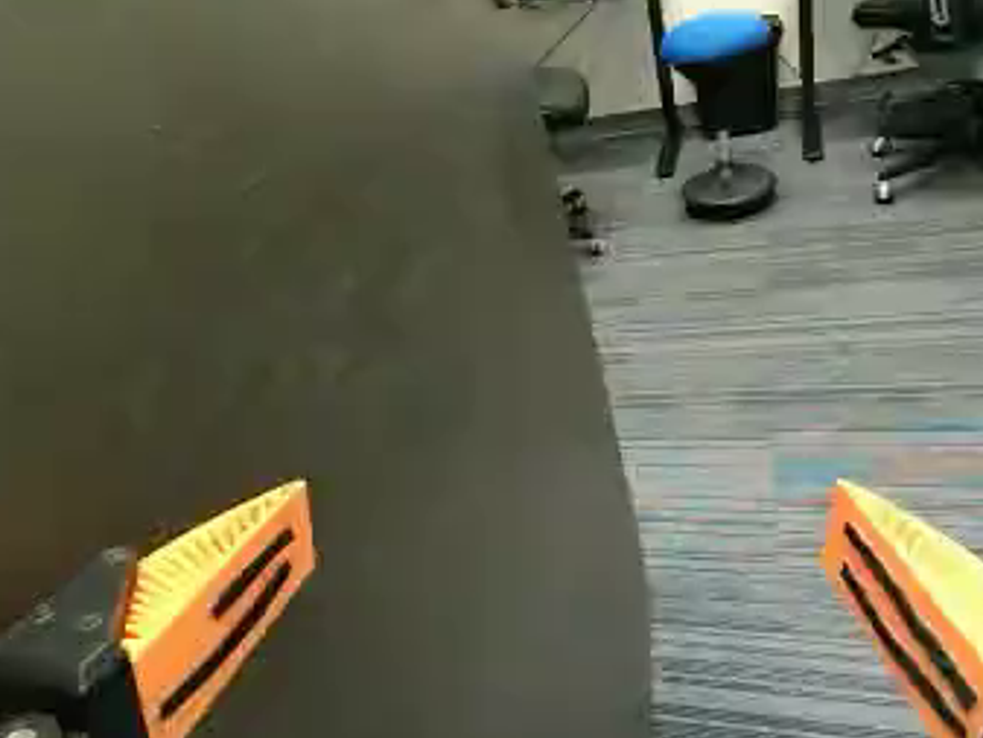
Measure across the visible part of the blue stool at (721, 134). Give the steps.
True span ≈ 60.0 cm
Edges: (721, 13), (721, 220)
Apparent span = 220 − 13 = 207 px
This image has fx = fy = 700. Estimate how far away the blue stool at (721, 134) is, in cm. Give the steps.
Distance from the camera = focal length × true span ÷ apparent span = 700 × 60.0 ÷ 207 = 202.9 cm
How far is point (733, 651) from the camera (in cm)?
107.5
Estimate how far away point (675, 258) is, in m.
2.125
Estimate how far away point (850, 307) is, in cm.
172.0
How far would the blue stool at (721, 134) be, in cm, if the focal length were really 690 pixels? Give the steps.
Distance from the camera = focal length × true span ÷ apparent span = 690 × 60.0 ÷ 207 = 200.0 cm
